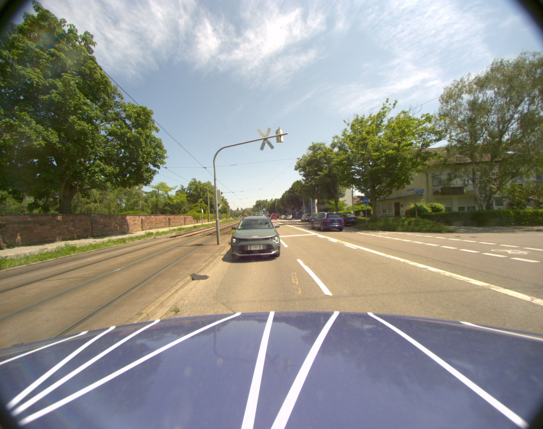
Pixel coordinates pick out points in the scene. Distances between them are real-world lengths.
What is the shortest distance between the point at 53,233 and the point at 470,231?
30.2 meters

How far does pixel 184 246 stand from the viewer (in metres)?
11.1

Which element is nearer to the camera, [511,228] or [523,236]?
[523,236]

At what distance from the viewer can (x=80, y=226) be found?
15492 mm

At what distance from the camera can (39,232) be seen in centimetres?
1259

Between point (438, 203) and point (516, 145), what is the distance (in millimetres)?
7732

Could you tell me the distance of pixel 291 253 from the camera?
27.1 ft

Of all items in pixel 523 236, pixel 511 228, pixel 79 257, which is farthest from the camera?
pixel 511 228

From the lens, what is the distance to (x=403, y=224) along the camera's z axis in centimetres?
1592

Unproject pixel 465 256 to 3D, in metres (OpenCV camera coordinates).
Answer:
(6.73, 1.38, 6.66)

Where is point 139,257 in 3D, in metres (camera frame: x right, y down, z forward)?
(-5.81, 1.80, 8.30)

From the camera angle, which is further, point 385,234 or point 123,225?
point 123,225

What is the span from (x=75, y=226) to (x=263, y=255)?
17.4 metres

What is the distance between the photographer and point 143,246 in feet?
39.4

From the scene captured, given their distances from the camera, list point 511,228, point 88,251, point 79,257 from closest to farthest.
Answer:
point 79,257 < point 88,251 < point 511,228

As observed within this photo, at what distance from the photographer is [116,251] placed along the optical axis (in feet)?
34.6

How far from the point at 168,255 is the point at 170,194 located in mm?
63558

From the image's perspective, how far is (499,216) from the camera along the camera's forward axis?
1529cm

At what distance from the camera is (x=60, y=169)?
14311mm

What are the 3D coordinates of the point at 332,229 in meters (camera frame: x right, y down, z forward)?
(4.53, 0.98, 14.40)

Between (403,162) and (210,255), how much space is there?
56.7ft

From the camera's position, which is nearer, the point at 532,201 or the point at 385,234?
the point at 385,234

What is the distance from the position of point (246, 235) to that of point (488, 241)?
12066 mm
